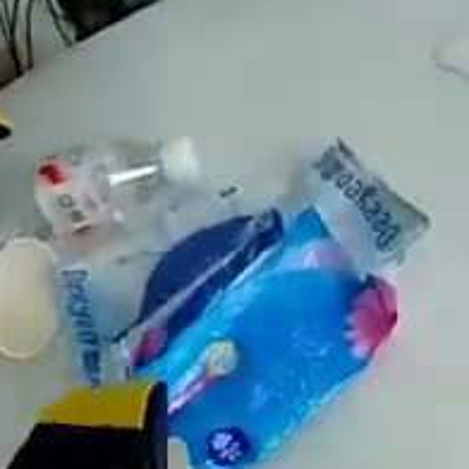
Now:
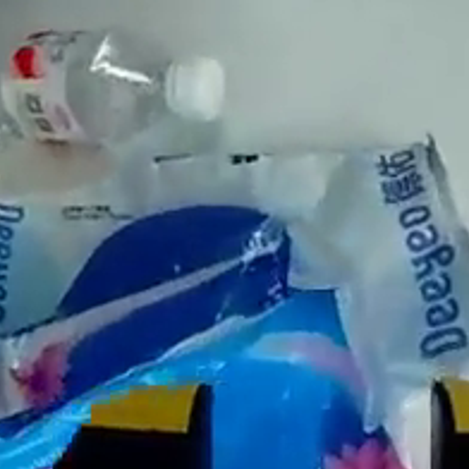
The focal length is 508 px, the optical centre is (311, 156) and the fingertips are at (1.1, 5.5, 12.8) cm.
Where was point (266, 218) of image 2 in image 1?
[254, 216]
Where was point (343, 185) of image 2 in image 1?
[296, 183]
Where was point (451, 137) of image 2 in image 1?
[352, 135]
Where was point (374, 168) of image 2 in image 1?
[312, 168]
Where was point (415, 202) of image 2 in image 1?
[341, 173]
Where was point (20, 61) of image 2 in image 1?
[47, 173]
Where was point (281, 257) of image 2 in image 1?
[276, 225]
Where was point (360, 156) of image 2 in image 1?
[300, 166]
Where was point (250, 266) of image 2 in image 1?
[258, 239]
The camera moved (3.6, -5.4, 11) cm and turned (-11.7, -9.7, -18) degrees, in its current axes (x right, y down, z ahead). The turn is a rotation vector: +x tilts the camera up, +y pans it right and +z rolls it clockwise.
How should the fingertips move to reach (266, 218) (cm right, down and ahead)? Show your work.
Match in image 1: (254, 216)
Lens distortion: small
Without the rotation = (254, 216) rotated by (11.7, 9.7, 18) degrees = (340, 106)
Parallax in y = 106 − 218 = -112 px
Pixels from centre = 106 − 156 = -50 px
Depth = (focal length × move down − pixels from centre × move ahead) / parallax = (508 × (-5.4) − (-50) × 11) / (-112) = (-2743.2 − (-550)) / (-112) = -2193.2 / (-112) = 19.6 cm
Right of the camera = (x − centre x) × depth / focal length = (266 − 311) × 19.6 / 508 = -1.7 cm
Down from the camera = (y − centre y) × depth / focal length = (218 − 156) × 19.6 / 508 = 2.4 cm
Offset = (right, down, depth) − fingertips = (-1.7, 2.4, 19.6) − (1.1, 5.5, 12.8) = (-2.8, -3.1, 6.8) cm
Between the fingers? no
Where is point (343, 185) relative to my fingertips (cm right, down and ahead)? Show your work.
Match in image 1: (296, 183)
Lens distortion: small
Without the rotation = (296, 183) rotated by (11.7, 9.7, 18) degrees = (390, 87)
Parallax in y = 87 − 185 = -98 px
Pixels from centre = 87 − 156 = -69 px
Depth = (focal length × move down − pixels from centre × move ahead) / parallax = (508 × (-5.4) − (-69) × 11) / (-98) = (-2743.2 − (-759)) / (-98) = -1984.2 / (-98) = 20.2 cm
Right of the camera = (x − centre x) × depth / focal length = (343 − 311) × 20.2 / 508 = 1.3 cm
Down from the camera = (y − centre y) × depth / focal length = (185 − 156) × 20.2 / 508 = 1.2 cm
Offset = (right, down, depth) − fingertips = (1.3, 1.2, 20.2) − (1.1, 5.5, 12.8) = (0.2, -4.3, 7.4) cm
Between the fingers? no
